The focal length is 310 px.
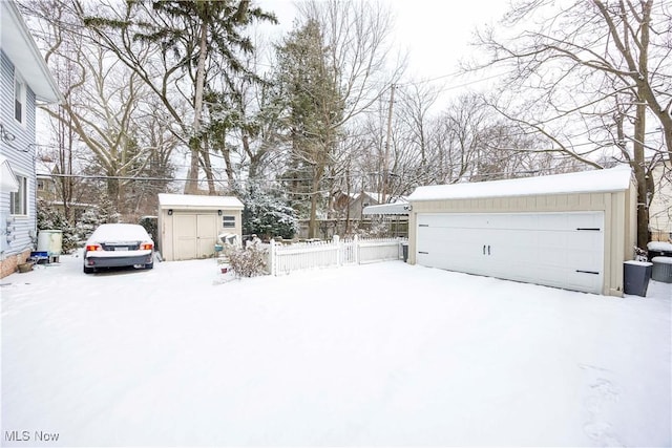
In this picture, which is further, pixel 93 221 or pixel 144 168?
pixel 144 168

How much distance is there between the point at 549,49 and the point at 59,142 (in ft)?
65.7

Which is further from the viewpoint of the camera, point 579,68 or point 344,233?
point 344,233

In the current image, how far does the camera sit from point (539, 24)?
28.1 feet

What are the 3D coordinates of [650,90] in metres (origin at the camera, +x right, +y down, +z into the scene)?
(8.07, -3.42, 7.88)

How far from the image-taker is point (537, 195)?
23.5 ft

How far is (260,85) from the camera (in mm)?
16781

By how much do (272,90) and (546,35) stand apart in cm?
1241

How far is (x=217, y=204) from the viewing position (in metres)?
11.7

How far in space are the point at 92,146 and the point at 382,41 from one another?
15435mm

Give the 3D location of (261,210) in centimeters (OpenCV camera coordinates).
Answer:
(-366, -67, 1515)

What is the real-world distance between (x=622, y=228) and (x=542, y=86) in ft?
17.5

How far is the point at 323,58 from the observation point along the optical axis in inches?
561

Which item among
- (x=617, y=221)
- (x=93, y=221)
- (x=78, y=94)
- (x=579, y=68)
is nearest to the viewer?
(x=617, y=221)

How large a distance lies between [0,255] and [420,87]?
1764 centimetres

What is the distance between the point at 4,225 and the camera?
21.9ft

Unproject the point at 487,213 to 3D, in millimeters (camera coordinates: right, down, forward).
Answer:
(4026, -279, 8141)

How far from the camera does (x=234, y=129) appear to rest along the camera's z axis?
1514 centimetres

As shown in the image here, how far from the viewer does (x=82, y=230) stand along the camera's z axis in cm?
1288

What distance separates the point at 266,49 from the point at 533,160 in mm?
16291

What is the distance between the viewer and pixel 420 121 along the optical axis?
57.2 ft

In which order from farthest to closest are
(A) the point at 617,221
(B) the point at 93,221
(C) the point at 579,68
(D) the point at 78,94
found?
(D) the point at 78,94, (B) the point at 93,221, (C) the point at 579,68, (A) the point at 617,221

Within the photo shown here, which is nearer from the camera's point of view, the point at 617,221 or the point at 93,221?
the point at 617,221
